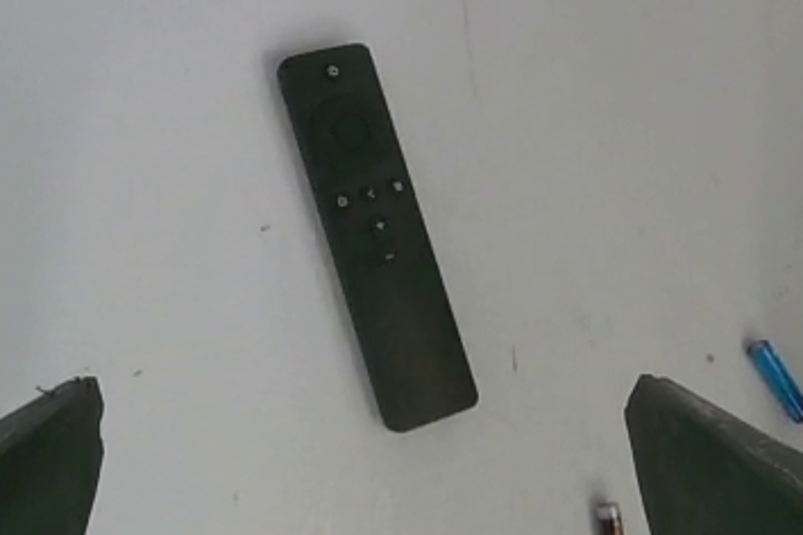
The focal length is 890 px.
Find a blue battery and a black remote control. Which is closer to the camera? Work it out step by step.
Blue battery: at (770, 368), depth ≈ 41.1 cm
Black remote control: at (361, 187), depth ≈ 33.5 cm
Depths: 33.5 < 41.1
Closer: black remote control
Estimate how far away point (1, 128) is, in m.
0.301
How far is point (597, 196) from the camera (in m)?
0.395
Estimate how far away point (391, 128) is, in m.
0.344
